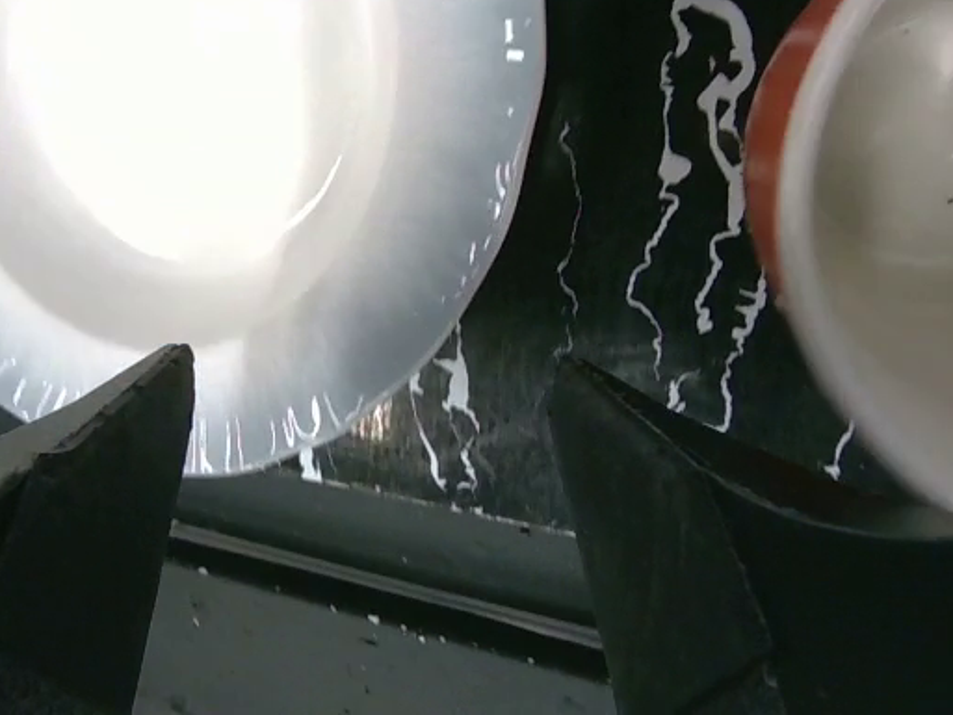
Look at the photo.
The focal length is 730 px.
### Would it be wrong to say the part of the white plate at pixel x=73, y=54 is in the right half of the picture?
yes

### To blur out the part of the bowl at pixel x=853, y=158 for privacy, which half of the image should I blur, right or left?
right

